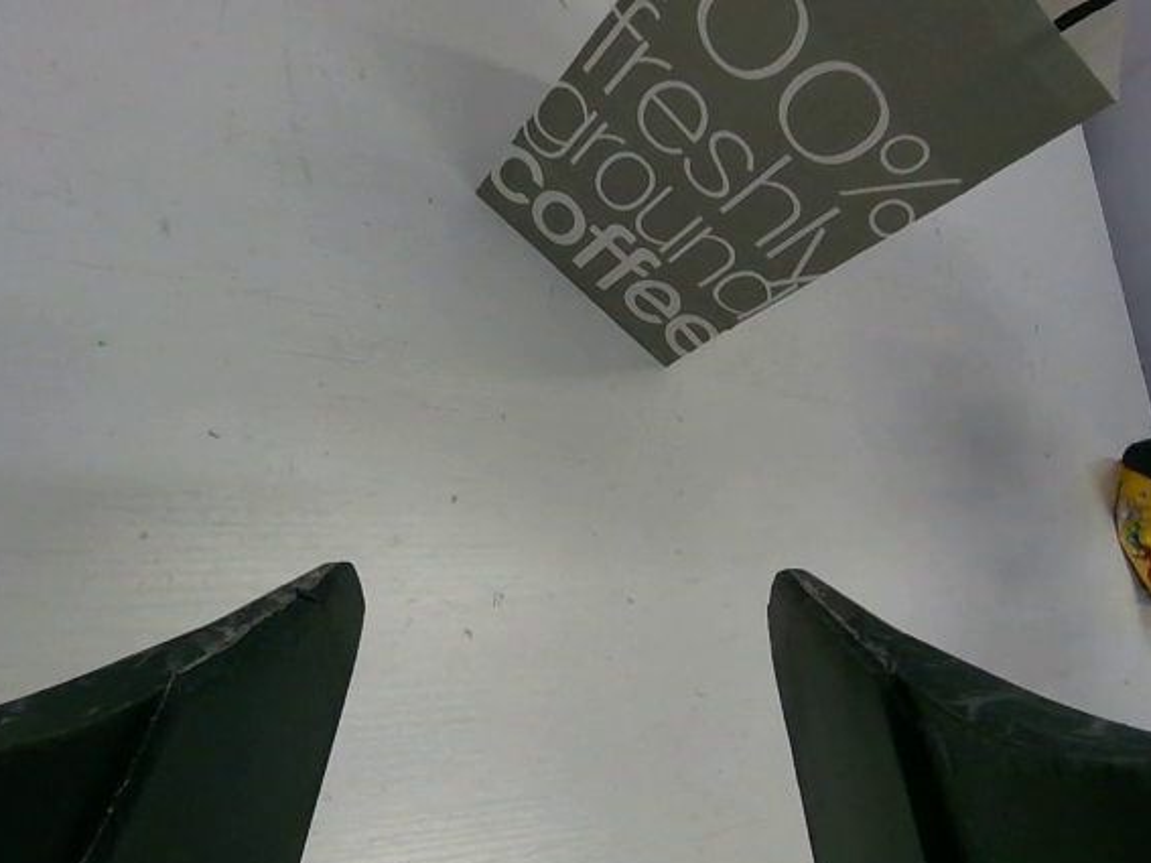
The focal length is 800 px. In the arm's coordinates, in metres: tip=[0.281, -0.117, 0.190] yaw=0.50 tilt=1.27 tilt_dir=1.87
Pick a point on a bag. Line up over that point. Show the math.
Bag: pixel (723, 147)
Spot straight below the gripper: (317, 667)
Offset right in the picture ≈ 0.093 m
Offset up in the picture ≈ 0.183 m
Picture right, in the arm's axes = (cos(yaw), sin(yaw)) = (cos(0.50), sin(0.50)) = (0.878, 0.479)
Picture up, in the arm's axes = (-sin(yaw), cos(yaw)) = (-0.479, 0.878)
Move = offset right × picture right + offset up × picture up = 0.093 × (0.878, 0.479) + 0.183 × (-0.479, 0.878) = (-0.006, 0.205) m
New position = tip + move = (0.281, -0.117) + (-0.006, 0.205) = (0.275, 0.088) m
Length of the move = √((-0.006)² + 0.205²) = 0.205 m
Lined up before the move (within 0.02 m)? 0.205 ≥ 0.02, so no
